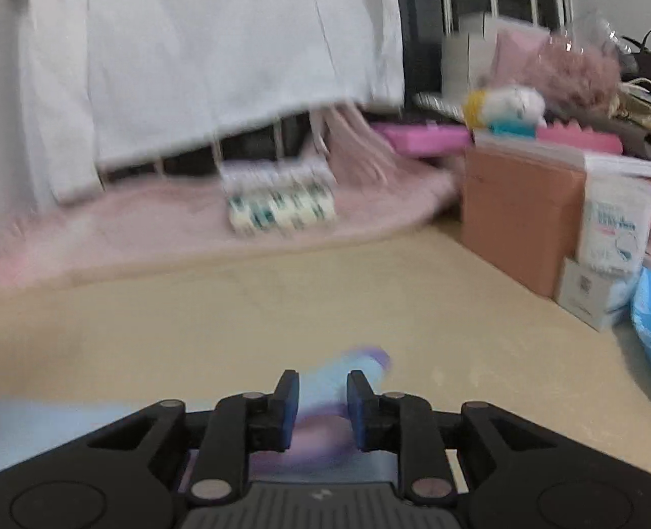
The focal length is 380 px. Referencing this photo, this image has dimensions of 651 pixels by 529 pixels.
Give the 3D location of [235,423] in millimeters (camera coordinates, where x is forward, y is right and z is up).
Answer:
(78, -21, -36)

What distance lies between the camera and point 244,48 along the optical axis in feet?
1.996

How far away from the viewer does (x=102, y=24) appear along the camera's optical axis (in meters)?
0.535

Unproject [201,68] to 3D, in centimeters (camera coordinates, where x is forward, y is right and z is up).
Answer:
(62.4, -23.4, 37.6)

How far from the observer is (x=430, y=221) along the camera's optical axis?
0.563 meters

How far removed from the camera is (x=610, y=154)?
11.27 inches

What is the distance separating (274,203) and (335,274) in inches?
5.59

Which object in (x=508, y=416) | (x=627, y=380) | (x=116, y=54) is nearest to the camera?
(x=508, y=416)

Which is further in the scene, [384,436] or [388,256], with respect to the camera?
[388,256]

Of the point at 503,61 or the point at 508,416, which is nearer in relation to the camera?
the point at 508,416

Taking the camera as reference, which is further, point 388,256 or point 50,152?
point 50,152

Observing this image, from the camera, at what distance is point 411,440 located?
7.2cm

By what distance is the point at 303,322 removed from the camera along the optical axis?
1.067ft

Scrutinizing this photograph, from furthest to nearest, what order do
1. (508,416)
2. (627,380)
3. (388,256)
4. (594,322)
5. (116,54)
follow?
(116,54), (388,256), (594,322), (627,380), (508,416)

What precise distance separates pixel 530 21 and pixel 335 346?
964mm

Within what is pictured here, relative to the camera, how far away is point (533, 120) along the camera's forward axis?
1.225ft

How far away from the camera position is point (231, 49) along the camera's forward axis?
611 millimetres

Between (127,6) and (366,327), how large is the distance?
0.743 metres

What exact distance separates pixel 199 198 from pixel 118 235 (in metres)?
0.200

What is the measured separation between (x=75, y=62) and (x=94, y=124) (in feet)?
0.466

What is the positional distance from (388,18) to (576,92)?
1.285 ft

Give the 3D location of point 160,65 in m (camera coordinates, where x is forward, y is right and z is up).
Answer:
(0.605, -0.315, 0.387)

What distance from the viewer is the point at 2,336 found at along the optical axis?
1.054ft
